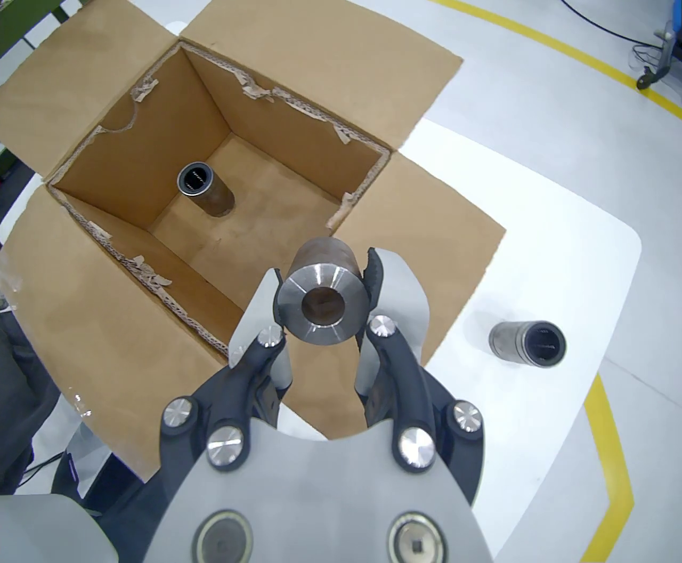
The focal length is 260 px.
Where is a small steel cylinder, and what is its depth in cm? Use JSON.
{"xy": [197, 181], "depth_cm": 35.8}
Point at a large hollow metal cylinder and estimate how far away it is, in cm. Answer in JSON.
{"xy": [323, 302], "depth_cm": 10.0}
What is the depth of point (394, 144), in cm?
22.4
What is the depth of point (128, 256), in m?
0.241
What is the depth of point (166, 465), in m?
0.061
